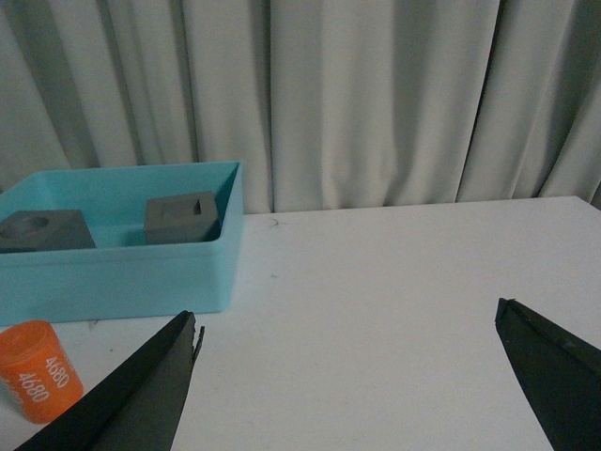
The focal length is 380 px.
Lining my fingers up with the orange cylinder near 36,369 takes a sideways move of 22.1 centimetres to the left.
Counting only the direction the gripper points, the orange cylinder near 36,369 is ahead of the jaw tips by 12.4 centimetres.
